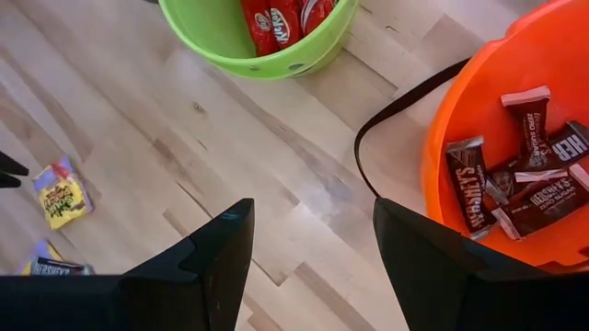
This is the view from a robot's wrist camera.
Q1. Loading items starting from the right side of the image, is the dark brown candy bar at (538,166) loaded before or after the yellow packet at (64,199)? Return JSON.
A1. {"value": "before"}

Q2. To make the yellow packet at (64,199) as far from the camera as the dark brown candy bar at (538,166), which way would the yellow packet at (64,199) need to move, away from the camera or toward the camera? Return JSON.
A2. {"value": "toward the camera"}

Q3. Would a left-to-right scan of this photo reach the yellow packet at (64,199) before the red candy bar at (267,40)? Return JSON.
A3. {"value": "yes"}

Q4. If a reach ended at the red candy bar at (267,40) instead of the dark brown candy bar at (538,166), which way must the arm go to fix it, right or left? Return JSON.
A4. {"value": "right"}

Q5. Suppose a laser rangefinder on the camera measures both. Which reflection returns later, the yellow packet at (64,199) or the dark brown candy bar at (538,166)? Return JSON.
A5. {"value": "the yellow packet"}

